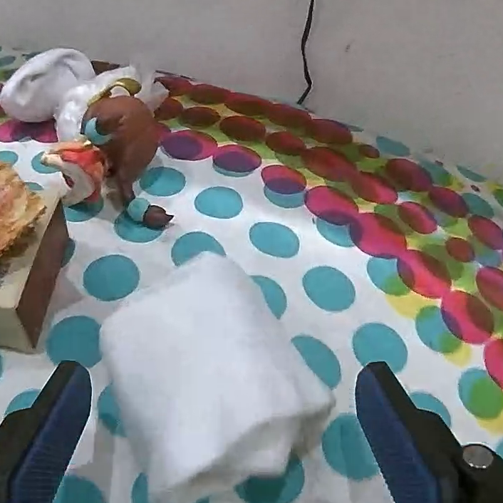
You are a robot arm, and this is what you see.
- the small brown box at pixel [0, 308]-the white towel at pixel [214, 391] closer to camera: The white towel
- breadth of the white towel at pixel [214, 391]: 0.050 meters
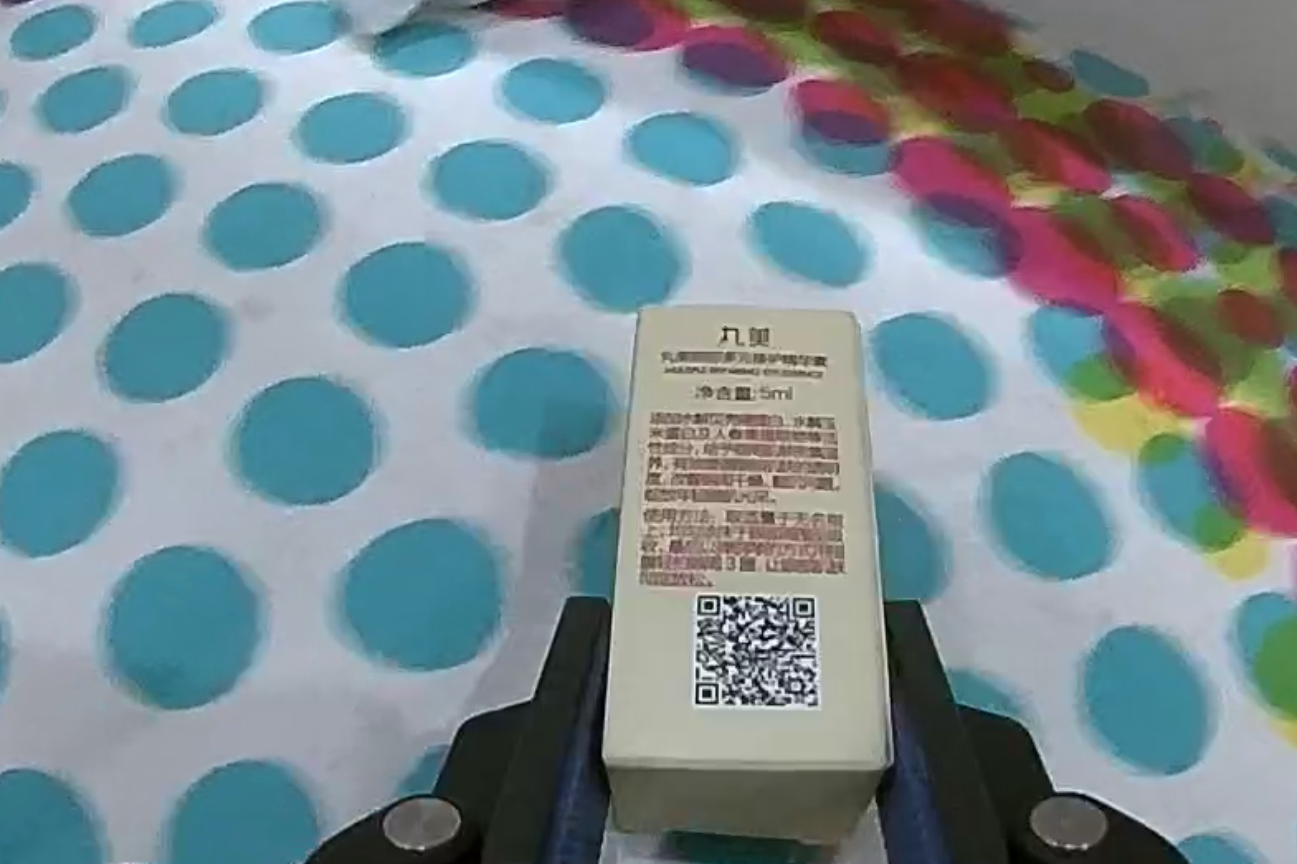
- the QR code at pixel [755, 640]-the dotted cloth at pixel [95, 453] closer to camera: The QR code
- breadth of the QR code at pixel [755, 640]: 0.013 meters
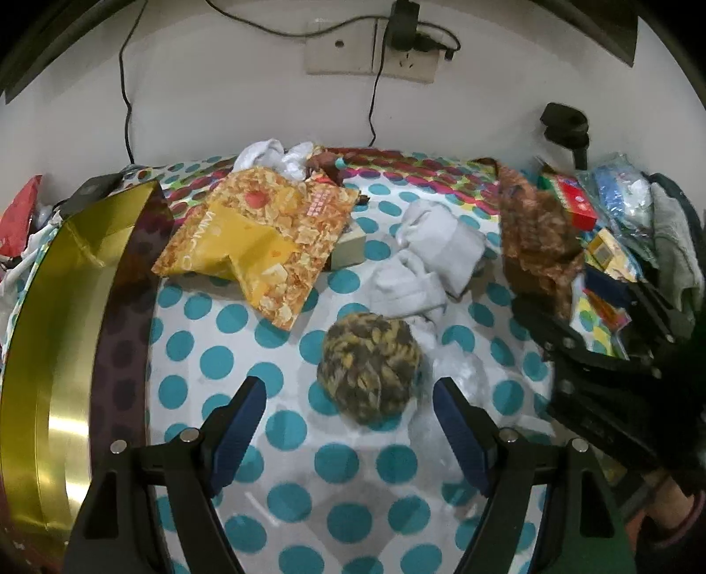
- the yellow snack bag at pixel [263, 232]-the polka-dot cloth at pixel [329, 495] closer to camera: The polka-dot cloth
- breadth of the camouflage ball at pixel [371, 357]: 0.046 meters
